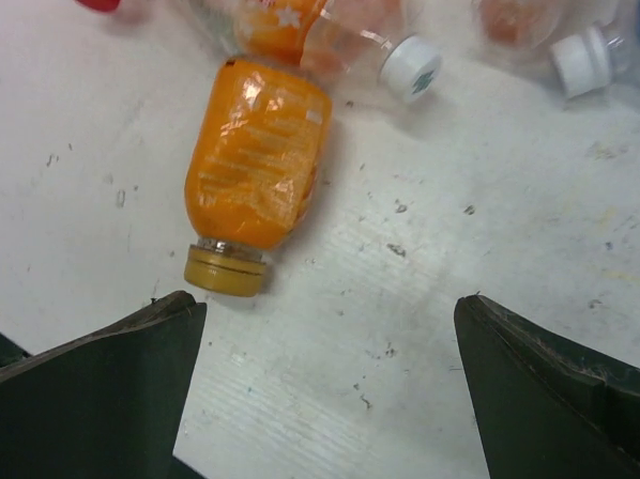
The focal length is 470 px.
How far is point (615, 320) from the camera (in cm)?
22.8
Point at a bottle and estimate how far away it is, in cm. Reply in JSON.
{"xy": [254, 168], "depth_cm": 22.9}
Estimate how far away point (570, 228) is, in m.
0.240
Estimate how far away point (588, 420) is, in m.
0.074
